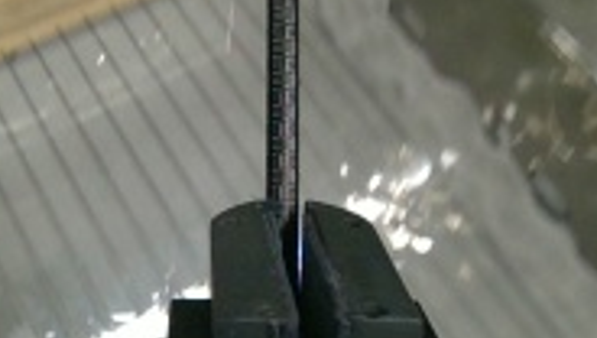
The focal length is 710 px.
The camera is separated from the surface at (43, 141) by 217 mm.
The surface at (313, 190) is at a depth of 220 mm.
The range from the camera to the surface at (449, 147) is 218 mm.
Straight-line distance, the surface at (449, 144) to the surface at (313, 190): 43 mm.
The surface at (416, 53) has a depth from the camera of 213 mm.
From the lens, the surface at (167, 160) is about 219 mm away.
